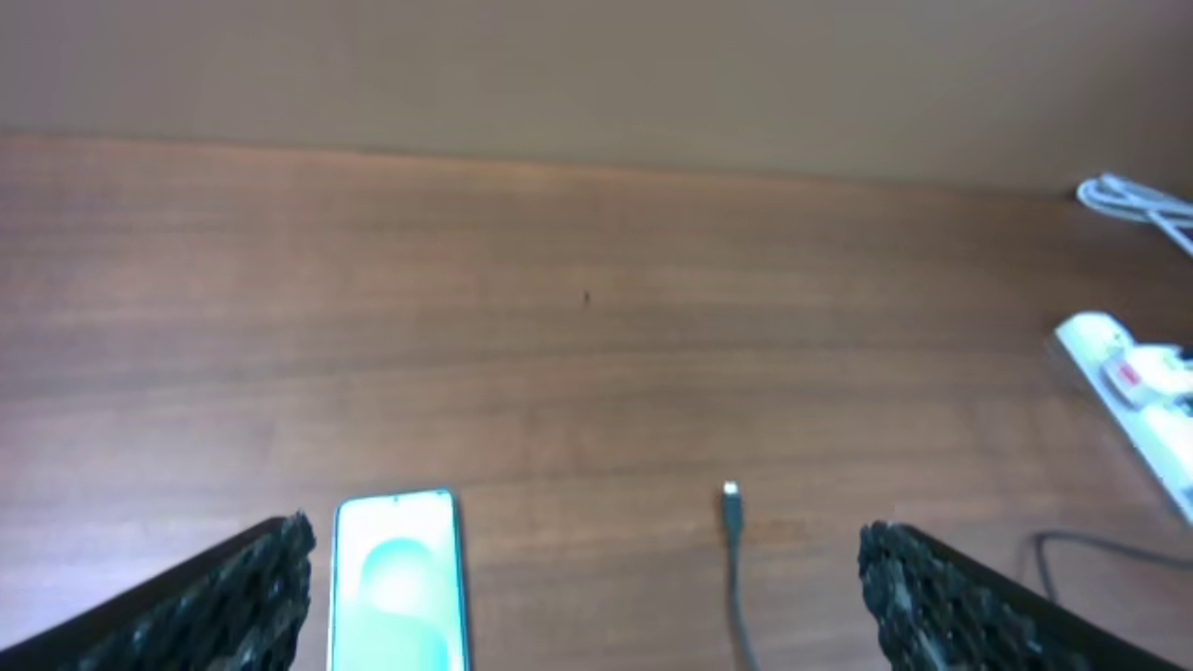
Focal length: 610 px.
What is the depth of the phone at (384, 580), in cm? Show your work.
Actual size ~ 7.1 cm
Edges: (332, 580), (461, 580)
Apparent size = 461 - 332 = 129 px
Distance = focal length * actual size / apparent size = 610 * 7.1 / 129 = 33.6 cm
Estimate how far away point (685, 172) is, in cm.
63.3
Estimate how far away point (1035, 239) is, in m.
0.69
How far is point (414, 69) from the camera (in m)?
0.51
